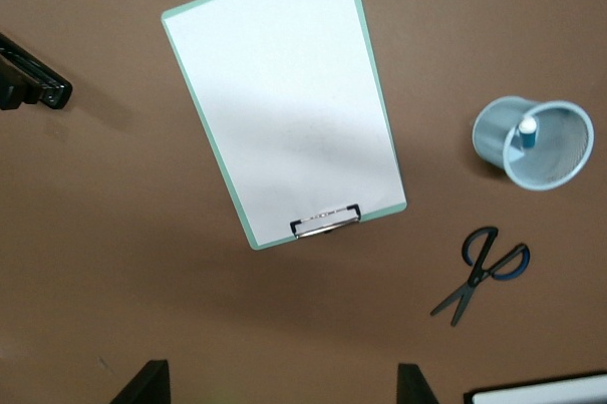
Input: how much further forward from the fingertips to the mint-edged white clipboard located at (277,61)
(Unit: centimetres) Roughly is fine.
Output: Roughly 32 cm
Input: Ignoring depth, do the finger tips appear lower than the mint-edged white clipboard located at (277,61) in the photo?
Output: Yes
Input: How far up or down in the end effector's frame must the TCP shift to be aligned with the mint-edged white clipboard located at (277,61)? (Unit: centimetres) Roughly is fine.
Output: Up: 22 cm
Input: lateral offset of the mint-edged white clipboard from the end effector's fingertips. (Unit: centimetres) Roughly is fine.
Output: Left: 3 cm
